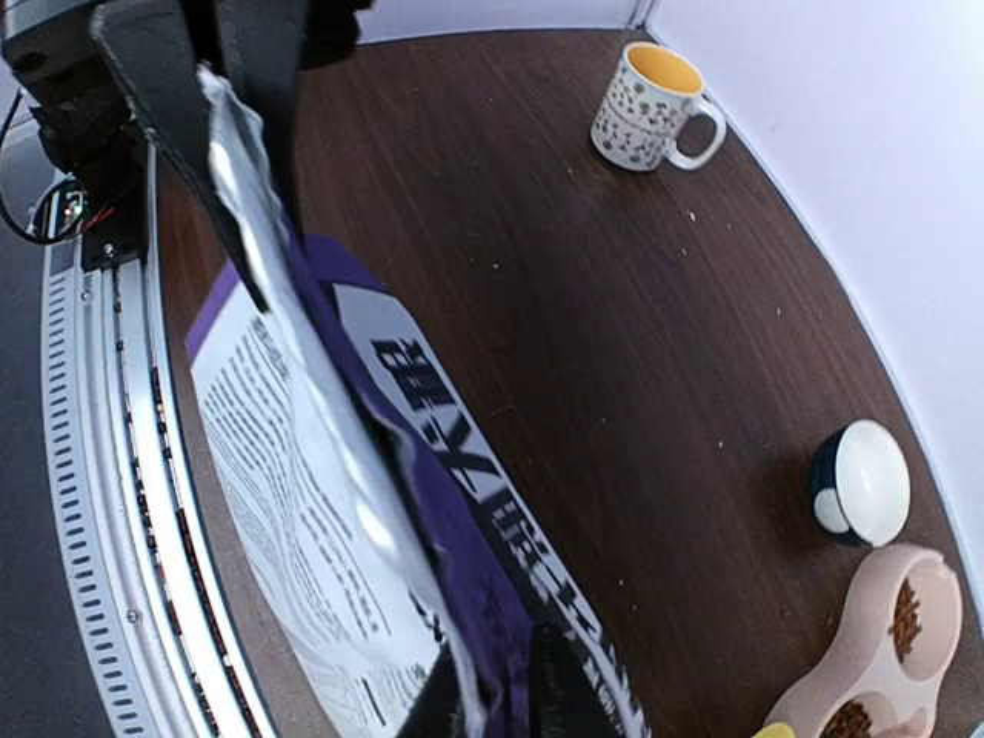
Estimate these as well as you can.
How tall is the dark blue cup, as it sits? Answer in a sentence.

I'd say 6.5 cm.

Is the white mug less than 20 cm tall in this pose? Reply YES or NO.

YES

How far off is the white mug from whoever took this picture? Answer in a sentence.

The white mug sits about 43.1 cm away.

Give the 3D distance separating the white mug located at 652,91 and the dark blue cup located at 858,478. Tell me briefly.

Approximately 41.6 cm.

